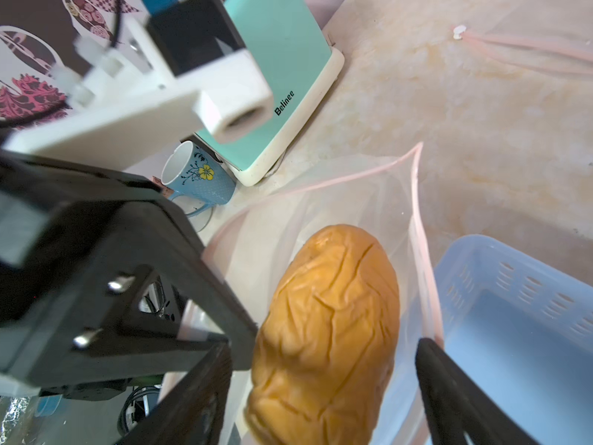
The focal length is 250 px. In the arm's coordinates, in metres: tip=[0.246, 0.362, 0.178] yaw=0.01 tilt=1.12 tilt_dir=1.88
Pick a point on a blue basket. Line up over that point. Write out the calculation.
Blue basket: at (580, 365)
Spot straight below the gripper: (325, 356)
Gap right in the picture ≈ 0.105 m
Gap up in the picture ≈ 0.004 m
Picture right, in the arm's axes = (cos(yaw), sin(yaw)) = (cos(0.01), sin(0.01)) = (1.000, 0.010)
Picture up, in the arm's axes = (-sin(yaw), cos(yaw)) = (-0.010, 1.000)
Move = gap right × picture right + gap up × picture up = 0.105 × (1.000, 0.010) + 0.004 × (-0.010, 1.000) = (0.105, 0.005) m
New position = tip + move = (0.246, 0.362) + (0.105, 0.005) = (0.351, 0.367) m
Distance to move = √(0.105² + 0.005²) = 0.105 m
Lined up already (within 0.02 m)? 0.105 ≥ 0.02, so no
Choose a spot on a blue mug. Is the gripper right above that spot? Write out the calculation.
Blue mug: at (192, 173)
Spot straight below the gripper: (325, 356)
Gap right in the picture ≈ -0.288 m
Gap up in the picture ≈ 0.261 m
Picture right, in the arm's axes = (cos(yaw), sin(yaw)) = (cos(0.01), sin(0.01)) = (1.000, 0.010)
Picture up, in the arm's axes = (-sin(yaw), cos(yaw)) = (-0.010, 1.000)
Move = gap right × picture right + gap up × picture up = -0.288 × (1.000, 0.010) + 0.261 × (-0.010, 1.000) = (-0.291, 0.258) m
New position = tip + move = (0.246, 0.362) + (-0.291, 0.258) = (-0.045, 0.620) m
Distance to move = √((-0.291)² + 0.258²) = 0.389 m
Lined up (within 0.02 m)? 0.389 ≥ 0.02, so no
